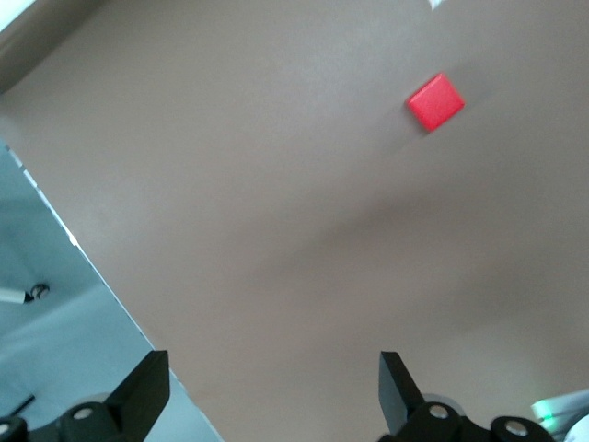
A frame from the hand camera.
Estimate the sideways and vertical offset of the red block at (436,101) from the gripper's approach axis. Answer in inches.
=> 7.0 inches to the right / 7.3 inches up
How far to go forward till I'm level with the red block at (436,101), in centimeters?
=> 27.9 centimeters
